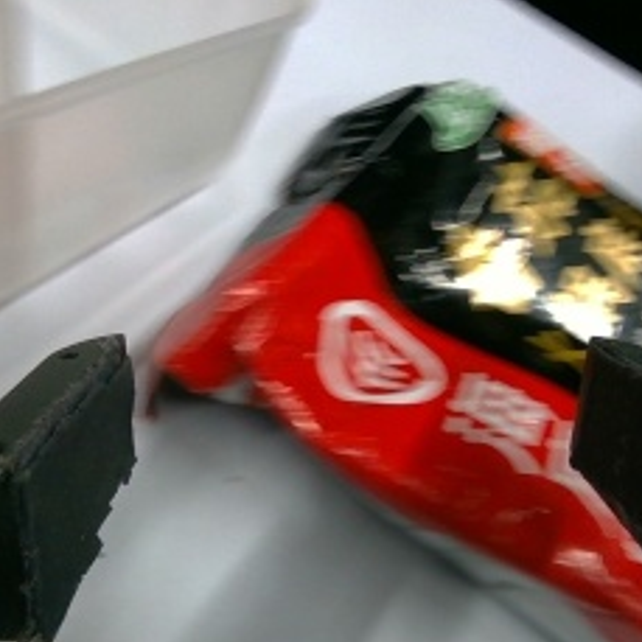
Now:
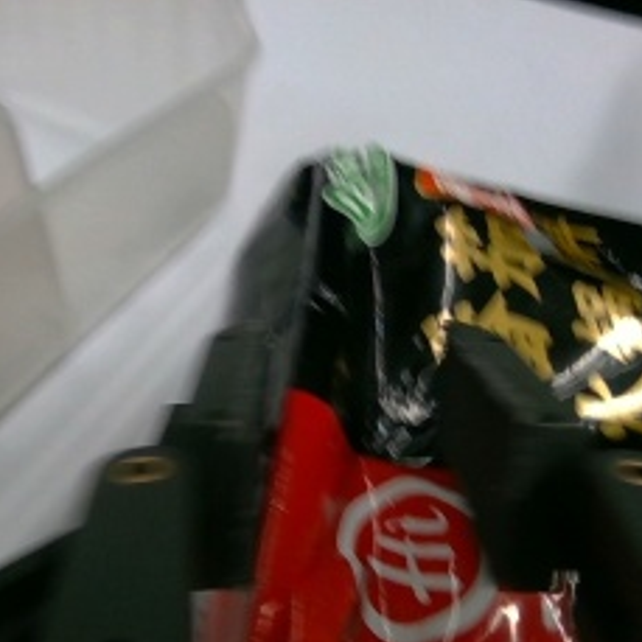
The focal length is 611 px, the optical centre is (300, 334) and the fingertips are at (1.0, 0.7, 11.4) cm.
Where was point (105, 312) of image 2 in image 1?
[71, 259]
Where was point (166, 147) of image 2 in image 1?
[189, 90]
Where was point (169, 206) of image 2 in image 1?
[173, 155]
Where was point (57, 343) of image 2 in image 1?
[7, 282]
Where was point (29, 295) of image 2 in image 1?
out of view
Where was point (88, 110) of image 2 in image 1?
[103, 29]
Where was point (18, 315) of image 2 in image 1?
out of view
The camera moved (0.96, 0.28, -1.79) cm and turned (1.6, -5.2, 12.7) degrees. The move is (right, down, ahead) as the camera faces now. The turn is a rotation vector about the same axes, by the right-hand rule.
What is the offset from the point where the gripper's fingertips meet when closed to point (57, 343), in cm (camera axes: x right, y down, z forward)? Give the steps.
Match in image 1: (7, 282)
Lens distortion: small
Corrected for the turn = (7, 282) rotated by (-1.6, 5.2, -12.7) degrees = (70, 358)
Disparity in y = 358 − 343 = 15 px
Pixels from centre = 358 − 334 = 24 px
Depth = (focal length × move down − pixels from centre × move ahead) ÷ disparity = (611 × 0.28 − 24 × (-1.79)) ÷ 15 = (171.08 − (-42.96)) ÷ 15 = 214.04 ÷ 15 = 14.3 cm
Right of the camera = (x − centre x) × depth ÷ focal length = (57 − 300) × 14.3 ÷ 611 = -5.7 cm
Down from the camera = (y − centre y) × depth ÷ focal length = (343 − 334) × 14.3 ÷ 611 = 0.2 cm
Offset = (right, down, depth) − fingertips = (-5.7, 0.2, 14.3) − (1.0, 0.7, 11.4) = (-6.7, -0.5, 2.9) cm
Is that point where the fingertips would close? no
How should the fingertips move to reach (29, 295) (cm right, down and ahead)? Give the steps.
Match in image 1: out of view, so can't triangulate
Depth ≈ 11.9 cm
Right of the camera = (x − centre x) × depth ÷ focal length = (29 − 300) × 11.9 ÷ 611 = -5.3 cm
Down from the camera = (y − centre y) × depth ÷ focal length = (295 − 334) × 11.9 ÷ 611 = -0.8 cm
Offset = (right, down, depth) − fingertips = (-5.3, -0.8, 11.9) − (1.0, 0.7, 11.4) = (-6.3, -1.5, 0.5) cm
Is that point where the fingertips would close? no
